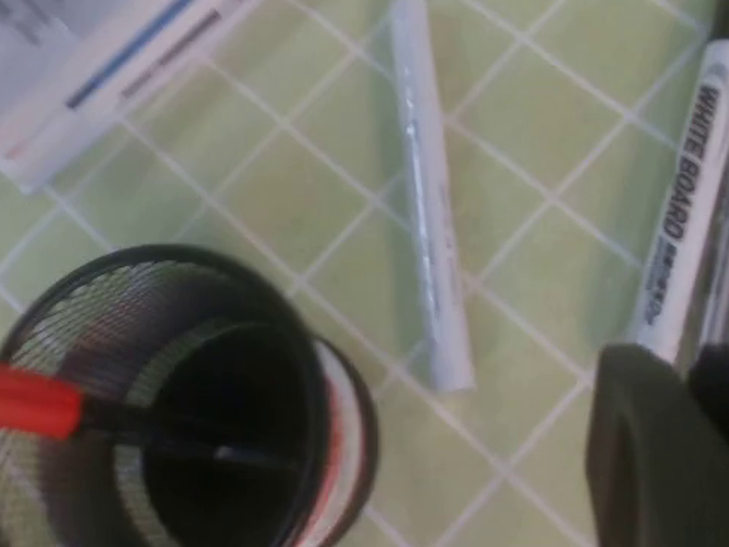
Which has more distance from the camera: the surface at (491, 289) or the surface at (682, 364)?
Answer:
the surface at (491, 289)
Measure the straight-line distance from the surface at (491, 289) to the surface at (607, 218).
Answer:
~4.5 cm
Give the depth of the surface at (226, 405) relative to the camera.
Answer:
~29.6 cm
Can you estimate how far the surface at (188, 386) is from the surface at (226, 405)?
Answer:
~1.5 cm
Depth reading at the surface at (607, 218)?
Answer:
~30.6 cm
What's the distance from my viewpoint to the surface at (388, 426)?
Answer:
~30.2 cm
